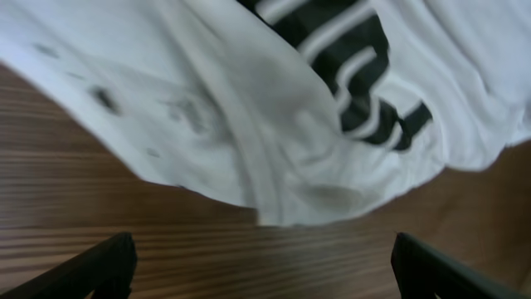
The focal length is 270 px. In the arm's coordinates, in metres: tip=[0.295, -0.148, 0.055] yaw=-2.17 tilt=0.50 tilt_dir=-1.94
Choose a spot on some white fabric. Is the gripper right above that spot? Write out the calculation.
White fabric: pixel (224, 129)
Going straight down, the gripper lands at: (206, 171)
Gap right in the picture: about 0.012 m
Gap up in the picture: about 0.024 m
Picture right, in the arm's axes = (cos(yaw), sin(yaw)) = (cos(-2.17), sin(-2.17)) = (-0.564, -0.826)
Picture up, in the arm's axes = (-sin(yaw), cos(yaw)) = (0.826, -0.564)
Move = gap right * picture right + gap up * picture up = 0.012 * (-0.564, -0.826) + 0.024 * (0.826, -0.564) = (0.013, -0.023) m
Goal = tip + move = (0.295, -0.148) + (0.013, -0.023) = (0.308, -0.171) m
Length of the move = sqrt(0.013^2 + (-0.023)^2) = 0.026 m
Lined up (within 0.02 m)? 0.026 >= 0.02, so no
